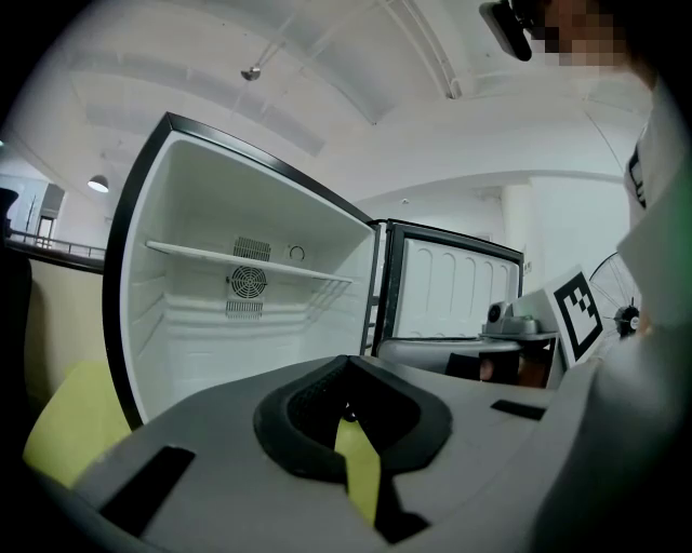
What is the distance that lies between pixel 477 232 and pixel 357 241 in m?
3.422

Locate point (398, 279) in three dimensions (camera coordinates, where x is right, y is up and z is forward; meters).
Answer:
(0.104, -0.009, 0.318)

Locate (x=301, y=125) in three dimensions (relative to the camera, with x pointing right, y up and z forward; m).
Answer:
(-0.793, 2.623, 2.222)

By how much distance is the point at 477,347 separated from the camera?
8.3 centimetres

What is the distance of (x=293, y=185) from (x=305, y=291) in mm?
317

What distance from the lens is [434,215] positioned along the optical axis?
2996 millimetres

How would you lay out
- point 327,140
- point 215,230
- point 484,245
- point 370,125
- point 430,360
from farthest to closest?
point 327,140 → point 370,125 → point 484,245 → point 215,230 → point 430,360

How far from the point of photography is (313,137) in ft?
8.336

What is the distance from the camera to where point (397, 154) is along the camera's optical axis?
5.671 ft

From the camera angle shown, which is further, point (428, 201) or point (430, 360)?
point (428, 201)

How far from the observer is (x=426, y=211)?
3003mm

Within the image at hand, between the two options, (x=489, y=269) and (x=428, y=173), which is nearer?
(x=489, y=269)

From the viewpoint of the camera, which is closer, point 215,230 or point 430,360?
point 430,360

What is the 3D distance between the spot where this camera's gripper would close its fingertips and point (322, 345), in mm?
336

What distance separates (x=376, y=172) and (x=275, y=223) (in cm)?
209.7

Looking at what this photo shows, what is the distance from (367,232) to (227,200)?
286 mm

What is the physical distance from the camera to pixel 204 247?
280 millimetres

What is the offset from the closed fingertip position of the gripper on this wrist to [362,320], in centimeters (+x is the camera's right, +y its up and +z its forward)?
(2.8, -4.6, 23.6)

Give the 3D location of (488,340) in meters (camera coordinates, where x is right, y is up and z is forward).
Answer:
(0.110, -0.052, 0.098)

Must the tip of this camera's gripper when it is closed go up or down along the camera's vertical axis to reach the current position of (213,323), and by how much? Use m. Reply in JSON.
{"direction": "down", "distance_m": 0.055}

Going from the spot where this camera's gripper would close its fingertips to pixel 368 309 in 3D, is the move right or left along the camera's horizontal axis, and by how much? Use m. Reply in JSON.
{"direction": "right", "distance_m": 0.039}

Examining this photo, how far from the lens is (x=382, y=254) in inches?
14.13

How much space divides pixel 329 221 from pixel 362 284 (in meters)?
0.151

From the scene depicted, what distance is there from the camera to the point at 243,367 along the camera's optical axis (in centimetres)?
34.1

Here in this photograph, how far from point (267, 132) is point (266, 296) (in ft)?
11.884

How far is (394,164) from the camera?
5.743 ft

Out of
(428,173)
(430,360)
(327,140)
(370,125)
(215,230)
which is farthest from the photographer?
(327,140)
